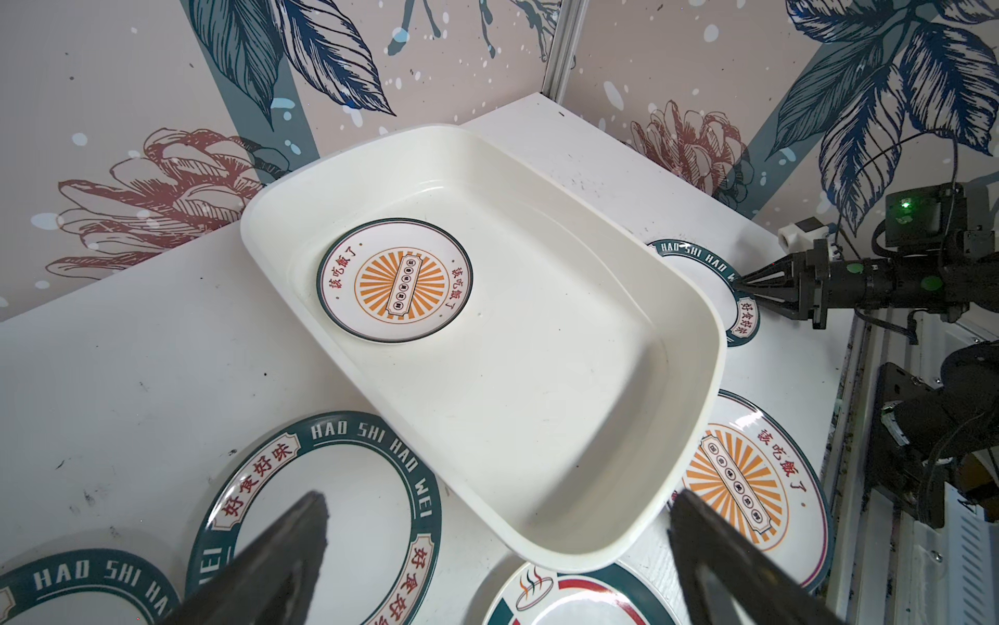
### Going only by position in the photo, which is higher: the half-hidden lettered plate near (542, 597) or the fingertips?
In the photo, the fingertips appear higher than the half-hidden lettered plate near (542, 597).

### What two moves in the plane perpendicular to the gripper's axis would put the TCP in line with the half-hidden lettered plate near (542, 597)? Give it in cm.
It's 3.9 centimeters right and 23.5 centimeters down in the gripper's frame.

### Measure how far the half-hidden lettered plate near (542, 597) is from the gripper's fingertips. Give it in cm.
25.6 centimeters away.

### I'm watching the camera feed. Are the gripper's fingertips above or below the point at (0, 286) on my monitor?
The gripper's fingertips appear below the point at (0, 286) in the image.

